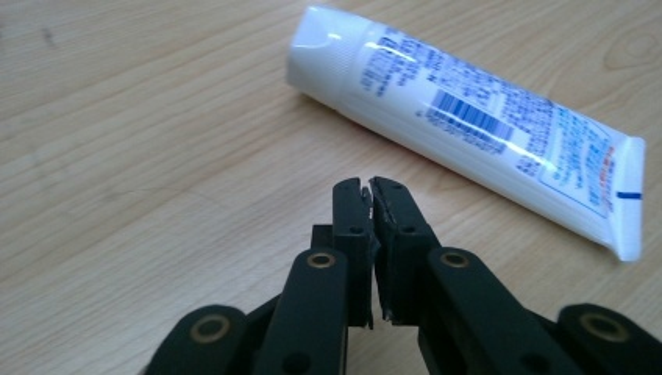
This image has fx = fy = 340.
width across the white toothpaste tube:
40 millimetres
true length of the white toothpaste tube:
153 millimetres
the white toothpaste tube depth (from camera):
128 millimetres
